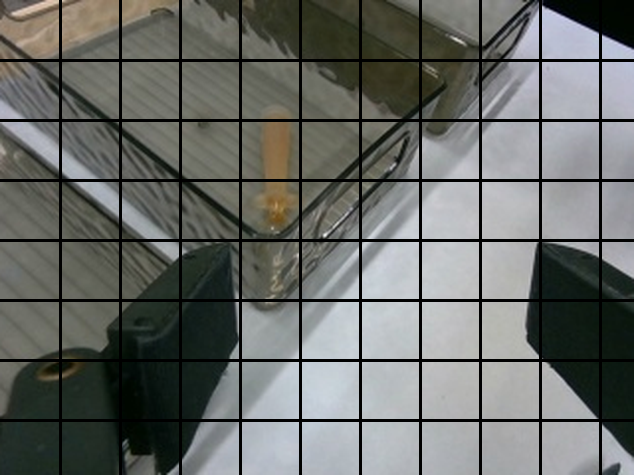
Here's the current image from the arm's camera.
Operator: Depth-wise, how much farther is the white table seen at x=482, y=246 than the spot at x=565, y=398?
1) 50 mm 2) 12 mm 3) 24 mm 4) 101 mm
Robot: 1
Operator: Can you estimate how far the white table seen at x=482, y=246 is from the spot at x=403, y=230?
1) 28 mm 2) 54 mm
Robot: 2
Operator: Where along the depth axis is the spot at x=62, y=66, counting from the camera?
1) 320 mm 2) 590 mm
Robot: 1
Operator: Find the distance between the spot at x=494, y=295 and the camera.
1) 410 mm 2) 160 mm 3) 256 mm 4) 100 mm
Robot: 3
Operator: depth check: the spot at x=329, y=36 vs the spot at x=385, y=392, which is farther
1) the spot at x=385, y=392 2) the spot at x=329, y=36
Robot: 2
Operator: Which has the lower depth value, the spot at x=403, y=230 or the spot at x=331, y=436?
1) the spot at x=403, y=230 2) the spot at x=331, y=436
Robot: 2
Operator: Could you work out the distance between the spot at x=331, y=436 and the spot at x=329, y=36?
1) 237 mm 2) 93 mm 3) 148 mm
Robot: 1
